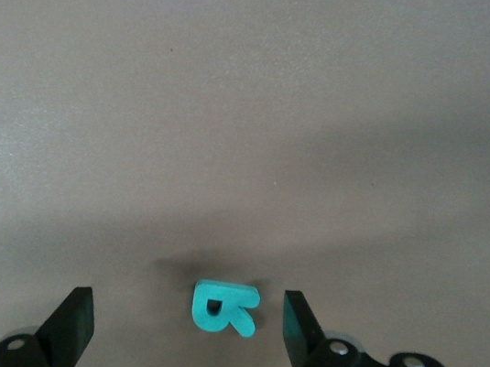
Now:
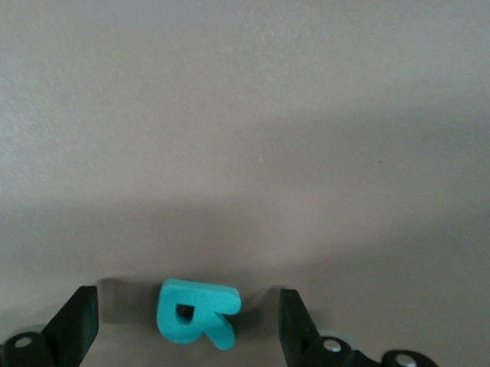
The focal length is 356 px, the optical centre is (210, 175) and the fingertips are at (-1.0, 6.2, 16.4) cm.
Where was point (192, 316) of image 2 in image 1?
[220, 309]
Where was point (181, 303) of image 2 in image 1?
[211, 298]
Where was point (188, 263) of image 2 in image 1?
[208, 262]
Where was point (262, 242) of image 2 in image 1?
[276, 245]
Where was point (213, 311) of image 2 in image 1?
[237, 305]
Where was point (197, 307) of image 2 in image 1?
[224, 301]
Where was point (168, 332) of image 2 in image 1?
[201, 322]
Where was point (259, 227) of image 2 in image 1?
[274, 234]
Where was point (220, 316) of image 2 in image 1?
[242, 309]
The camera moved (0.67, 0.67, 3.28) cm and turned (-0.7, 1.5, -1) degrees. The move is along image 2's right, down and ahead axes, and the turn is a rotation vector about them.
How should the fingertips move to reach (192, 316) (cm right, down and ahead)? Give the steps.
Match in image 1: (220, 309)
Lens distortion: small
Without the rotation = (220, 309) rotated by (0.7, -1.5, 1) degrees = (208, 304)
Parallax in x = 208 − 192 = 16 px
Pixels from centre = 208 − 210 = -2 px
Depth = (focal length × move right − pixels from centre × move ahead) / parallax = (356 × 0.67 − (-2) × 3.28) / 16 = (238.52 − (-6.56)) / 16 = 245.08 / 16 = 15.3 cm
Right of the camera = (x − centre x) × depth / focal length = (192 − 210) × 15.3 / 356 = -0.8 cm
Down from the camera = (y − centre y) × depth / focal length = (316 − 175) × 15.3 / 356 = 6.1 cm
From the fingertips = (right, down, depth) − fingertips = (-0.8, 6.1, 15.3) − (-1.0, 6.2, 16.4) = (0.2, -0.1, -1.1) cm
Between the fingers? yes
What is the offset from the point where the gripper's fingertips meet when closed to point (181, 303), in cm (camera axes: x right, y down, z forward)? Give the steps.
Match in image 1: (211, 298)
Lens distortion: small
Without the rotation = (211, 298) rotated by (0.7, -1.5, 1) degrees = (200, 293)
Parallax in x = 200 − 181 = 19 px
Pixels from centre = 200 − 210 = -10 px
Depth = (focal length × move right − pixels from centre × move ahead) / parallax = (356 × 0.67 − (-10) × 3.28) / 19 = (238.52 − (-32.8)) / 19 = 271.32 / 19 = 14.3 cm
Right of the camera = (x − centre x) × depth / focal length = (181 − 210) × 14.3 / 356 = -1.2 cm
Down from the camera = (y − centre y) × depth / focal length = (303 − 175) × 14.3 / 356 = 5.1 cm
From the fingertips = (right, down, depth) − fingertips = (-1.2, 5.1, 14.3) − (-1.0, 6.2, 16.4) = (-0.2, -1.1, -2.1) cm
Between the fingers? maybe
